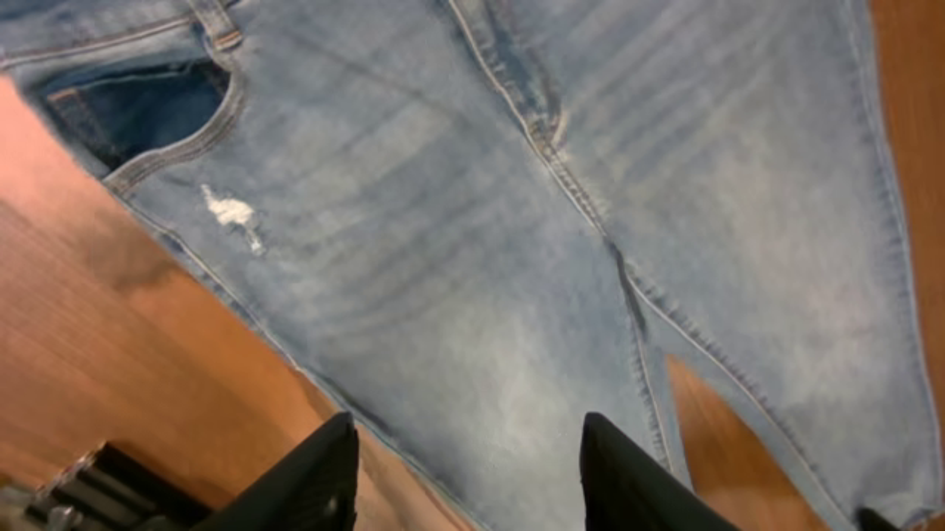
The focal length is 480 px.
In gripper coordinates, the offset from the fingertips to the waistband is 7.6 inches to the left, 2.9 inches up and 6.8 inches forward.
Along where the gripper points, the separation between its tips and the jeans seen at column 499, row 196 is 8.5 inches.
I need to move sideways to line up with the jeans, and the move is 0.7 inches to the right.
